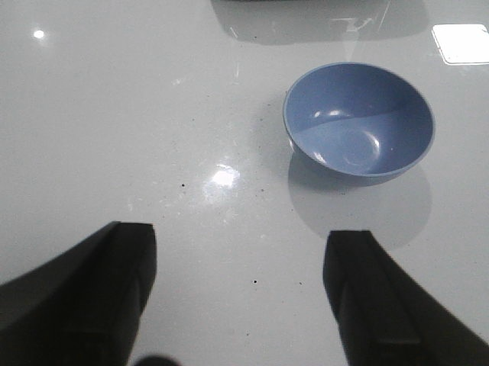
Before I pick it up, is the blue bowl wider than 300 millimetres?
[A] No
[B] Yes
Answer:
A
